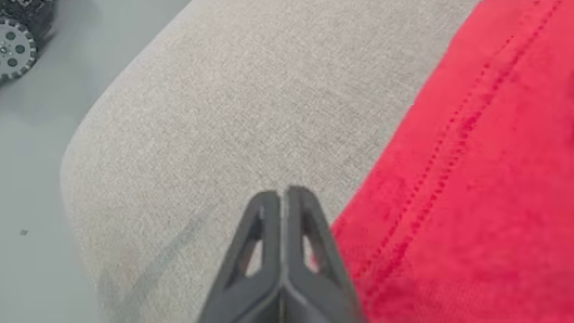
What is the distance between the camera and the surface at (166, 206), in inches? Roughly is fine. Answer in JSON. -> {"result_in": 13}
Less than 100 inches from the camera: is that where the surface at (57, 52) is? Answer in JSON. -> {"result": true}
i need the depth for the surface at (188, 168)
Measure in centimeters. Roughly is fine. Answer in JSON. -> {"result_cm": 33}
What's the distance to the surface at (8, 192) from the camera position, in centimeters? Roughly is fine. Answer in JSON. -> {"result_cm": 131}
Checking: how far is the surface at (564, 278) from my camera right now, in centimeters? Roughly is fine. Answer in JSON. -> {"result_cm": 16}
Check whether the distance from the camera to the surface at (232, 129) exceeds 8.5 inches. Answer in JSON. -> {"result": true}
